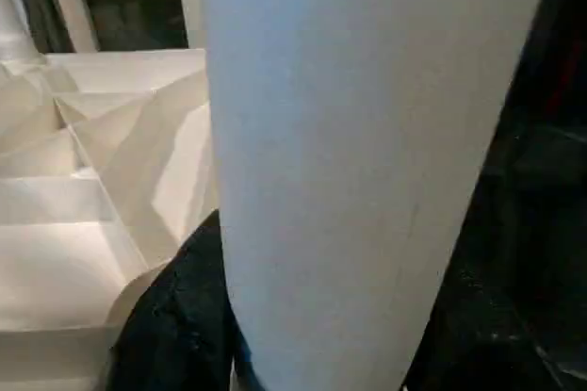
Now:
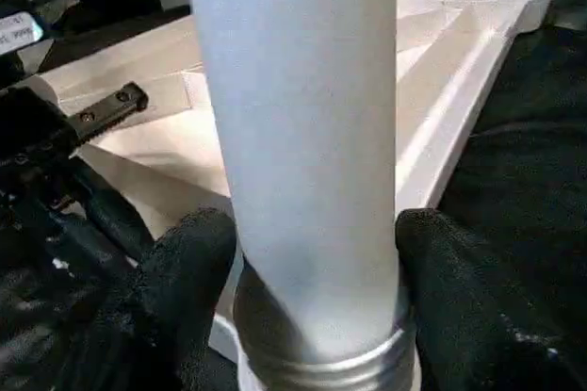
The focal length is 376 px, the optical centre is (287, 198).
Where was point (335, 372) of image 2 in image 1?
out of view
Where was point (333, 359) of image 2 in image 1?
out of view
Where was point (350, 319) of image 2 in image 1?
out of view
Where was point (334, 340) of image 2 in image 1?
out of view
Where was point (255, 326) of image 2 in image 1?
out of view
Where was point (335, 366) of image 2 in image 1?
out of view
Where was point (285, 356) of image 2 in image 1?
out of view
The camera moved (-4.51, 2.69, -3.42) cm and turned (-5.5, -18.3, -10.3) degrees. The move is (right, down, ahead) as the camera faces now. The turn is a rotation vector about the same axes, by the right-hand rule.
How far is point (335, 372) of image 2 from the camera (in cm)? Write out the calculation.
In image 1: out of view, so can't triangulate
Depth by eye ≈ 8.9 cm
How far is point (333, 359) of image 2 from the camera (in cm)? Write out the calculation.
In image 1: out of view, so can't triangulate
Depth by eye ≈ 8.9 cm
